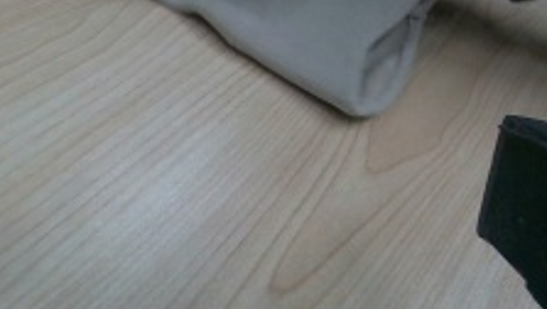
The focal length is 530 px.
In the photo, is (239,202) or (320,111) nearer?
(239,202)

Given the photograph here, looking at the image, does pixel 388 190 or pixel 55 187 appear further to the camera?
pixel 388 190

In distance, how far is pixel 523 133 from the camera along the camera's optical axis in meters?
0.086

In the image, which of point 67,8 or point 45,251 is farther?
point 67,8

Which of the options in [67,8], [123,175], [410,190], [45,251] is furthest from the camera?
[67,8]

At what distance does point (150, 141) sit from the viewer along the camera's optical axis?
0.177 metres

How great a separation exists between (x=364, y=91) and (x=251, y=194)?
66 mm

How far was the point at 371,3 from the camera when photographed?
22.5 centimetres

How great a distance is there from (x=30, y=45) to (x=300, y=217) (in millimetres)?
124

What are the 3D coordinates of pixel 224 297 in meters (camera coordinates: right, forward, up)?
(-0.014, 0.146, -0.038)

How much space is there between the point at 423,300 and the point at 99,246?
0.300ft

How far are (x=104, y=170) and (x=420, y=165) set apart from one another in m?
0.108

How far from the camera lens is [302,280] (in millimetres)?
155

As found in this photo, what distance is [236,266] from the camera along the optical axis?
0.153 metres

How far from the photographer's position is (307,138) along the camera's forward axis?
19.3 cm

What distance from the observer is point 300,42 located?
216 millimetres

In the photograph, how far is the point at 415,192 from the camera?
18.6 cm

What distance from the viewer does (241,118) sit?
19.3 centimetres

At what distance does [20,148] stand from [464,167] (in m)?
0.151

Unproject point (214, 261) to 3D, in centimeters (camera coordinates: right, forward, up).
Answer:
(-1.7, 15.3, -3.0)

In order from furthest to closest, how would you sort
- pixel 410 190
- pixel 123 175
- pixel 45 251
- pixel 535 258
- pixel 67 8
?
pixel 67 8
pixel 410 190
pixel 123 175
pixel 45 251
pixel 535 258

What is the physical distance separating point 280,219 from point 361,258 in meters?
0.026

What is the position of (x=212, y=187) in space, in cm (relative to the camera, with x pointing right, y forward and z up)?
(-2.0, 17.0, -1.0)
